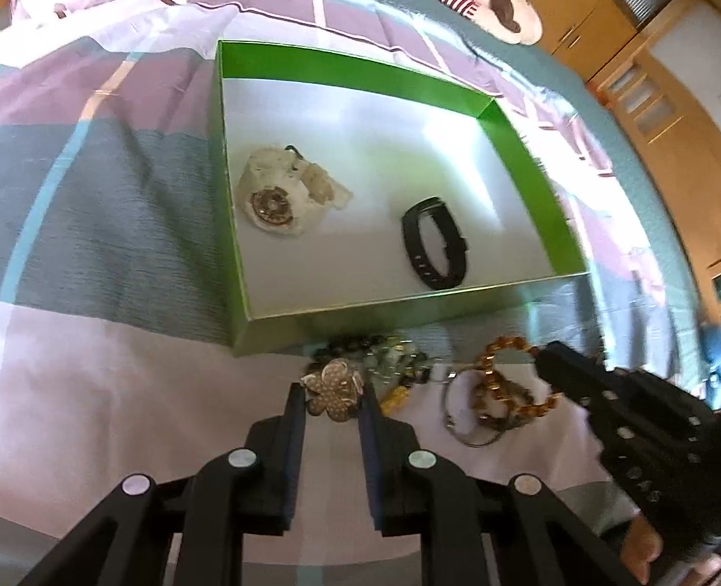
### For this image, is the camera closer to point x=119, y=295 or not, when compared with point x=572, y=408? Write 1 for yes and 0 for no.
1

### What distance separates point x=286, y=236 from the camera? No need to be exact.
approx. 22 cm

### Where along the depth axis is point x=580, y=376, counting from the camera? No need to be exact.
approx. 15 cm

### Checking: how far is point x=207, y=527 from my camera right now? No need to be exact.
approx. 5 cm

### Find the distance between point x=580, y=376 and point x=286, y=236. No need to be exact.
approx. 20 cm

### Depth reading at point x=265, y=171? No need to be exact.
approx. 19 cm

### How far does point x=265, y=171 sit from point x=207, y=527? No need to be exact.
approx. 19 cm

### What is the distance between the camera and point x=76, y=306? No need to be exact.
approx. 15 cm

